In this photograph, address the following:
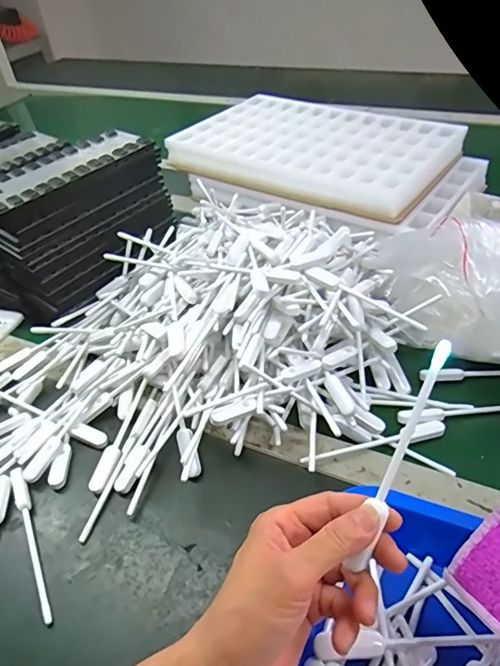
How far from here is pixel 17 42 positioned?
1954mm

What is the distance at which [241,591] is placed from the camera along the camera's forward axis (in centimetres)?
26.1

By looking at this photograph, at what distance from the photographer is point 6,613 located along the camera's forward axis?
0.366 meters

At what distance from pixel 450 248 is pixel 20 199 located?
17.03 inches

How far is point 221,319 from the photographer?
482 mm

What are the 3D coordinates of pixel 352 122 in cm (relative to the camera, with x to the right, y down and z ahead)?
(17.4, -35.8, 80.6)

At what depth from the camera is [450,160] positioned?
0.736 metres

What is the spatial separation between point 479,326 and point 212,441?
28.5cm

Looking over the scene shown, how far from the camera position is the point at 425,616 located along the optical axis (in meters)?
0.339

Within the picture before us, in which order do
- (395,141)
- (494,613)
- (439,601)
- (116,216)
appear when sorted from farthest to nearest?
(395,141)
(116,216)
(439,601)
(494,613)

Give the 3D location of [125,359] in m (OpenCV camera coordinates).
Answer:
(-0.136, 0.029, 0.519)

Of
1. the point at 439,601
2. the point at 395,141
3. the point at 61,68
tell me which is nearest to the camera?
the point at 439,601

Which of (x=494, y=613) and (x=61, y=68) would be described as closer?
(x=494, y=613)

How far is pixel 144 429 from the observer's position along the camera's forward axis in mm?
462

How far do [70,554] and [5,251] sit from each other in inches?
12.53

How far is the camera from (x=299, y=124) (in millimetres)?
818

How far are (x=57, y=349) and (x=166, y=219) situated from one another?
215 millimetres

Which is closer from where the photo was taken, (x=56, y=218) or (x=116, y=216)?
(x=56, y=218)

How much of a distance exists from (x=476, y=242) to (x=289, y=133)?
45.3cm

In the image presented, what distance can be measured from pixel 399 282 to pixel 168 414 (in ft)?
0.957

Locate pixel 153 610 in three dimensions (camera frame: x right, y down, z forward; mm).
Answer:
(-74, 213, 364)

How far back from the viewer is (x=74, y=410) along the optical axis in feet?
1.566

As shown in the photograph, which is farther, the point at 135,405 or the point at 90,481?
the point at 135,405
